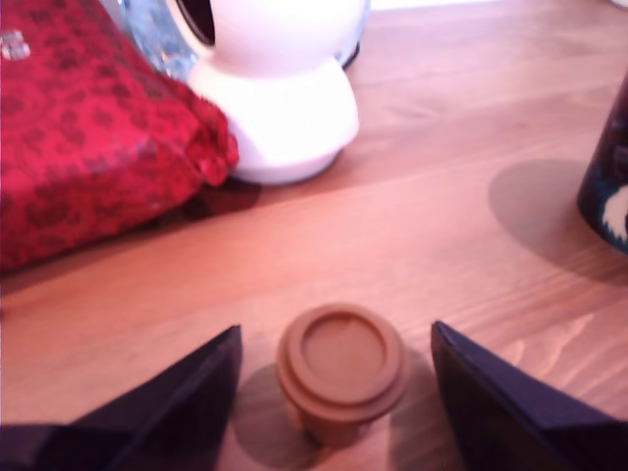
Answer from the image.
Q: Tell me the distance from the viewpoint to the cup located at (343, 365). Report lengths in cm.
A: 9.9
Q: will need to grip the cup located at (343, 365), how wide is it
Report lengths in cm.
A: 2.9
